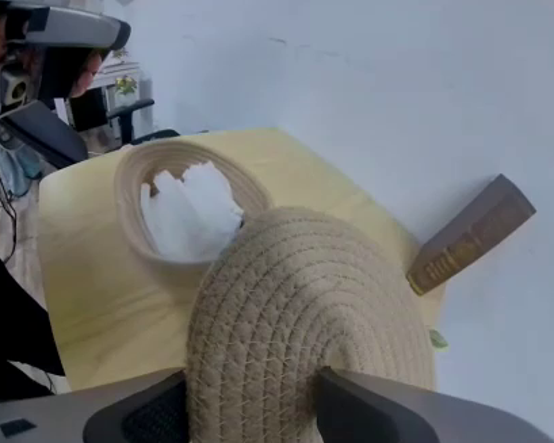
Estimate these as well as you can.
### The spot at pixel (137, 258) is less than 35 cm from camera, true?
yes

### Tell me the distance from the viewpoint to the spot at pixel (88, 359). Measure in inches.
roughly 4.8 in

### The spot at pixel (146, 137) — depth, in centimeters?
roughly 89.1 cm

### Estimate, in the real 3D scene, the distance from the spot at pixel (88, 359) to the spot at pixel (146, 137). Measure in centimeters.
roughly 104.6 cm

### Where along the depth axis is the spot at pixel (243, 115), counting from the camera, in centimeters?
roughly 72.1 cm

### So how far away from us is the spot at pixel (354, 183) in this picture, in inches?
roughly 19.8 in

